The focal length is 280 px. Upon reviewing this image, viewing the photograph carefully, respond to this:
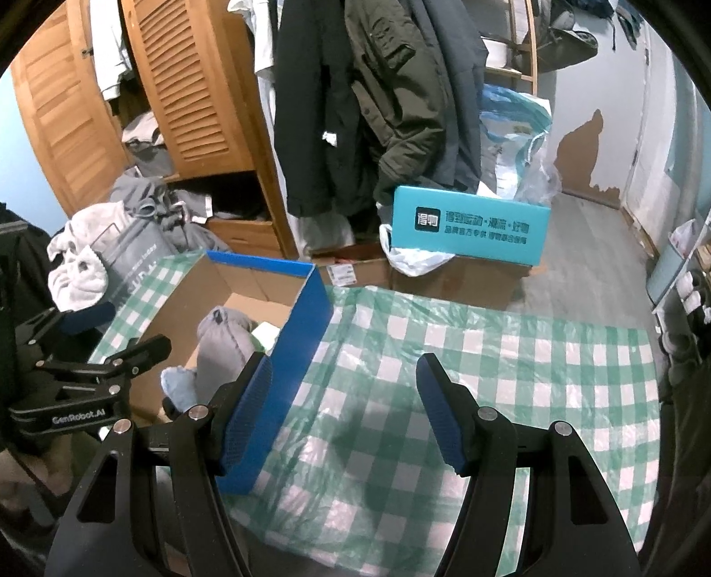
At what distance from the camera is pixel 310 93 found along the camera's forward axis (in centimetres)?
49.1

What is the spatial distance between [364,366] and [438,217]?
339 mm

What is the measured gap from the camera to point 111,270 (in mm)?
498

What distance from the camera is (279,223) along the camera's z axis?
0.925 m

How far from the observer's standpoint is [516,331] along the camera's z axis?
36.9 centimetres

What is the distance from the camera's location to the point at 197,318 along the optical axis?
0.427m

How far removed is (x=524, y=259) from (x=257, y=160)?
0.766 metres

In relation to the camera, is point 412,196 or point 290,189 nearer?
point 412,196

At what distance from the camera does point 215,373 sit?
1.046ft

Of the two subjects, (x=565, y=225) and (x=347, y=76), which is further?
(x=565, y=225)

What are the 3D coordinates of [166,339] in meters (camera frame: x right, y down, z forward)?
(-0.130, 0.036, 0.158)

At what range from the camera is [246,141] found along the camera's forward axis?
673 millimetres

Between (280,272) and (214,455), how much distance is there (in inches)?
13.70

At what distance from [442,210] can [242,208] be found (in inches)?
34.87

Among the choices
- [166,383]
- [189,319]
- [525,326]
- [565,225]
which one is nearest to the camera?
[166,383]

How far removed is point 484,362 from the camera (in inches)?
14.16

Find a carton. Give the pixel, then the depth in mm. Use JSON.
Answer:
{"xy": [447, 281], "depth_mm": 651}

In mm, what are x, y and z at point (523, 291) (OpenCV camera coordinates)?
(597, 11, 860)
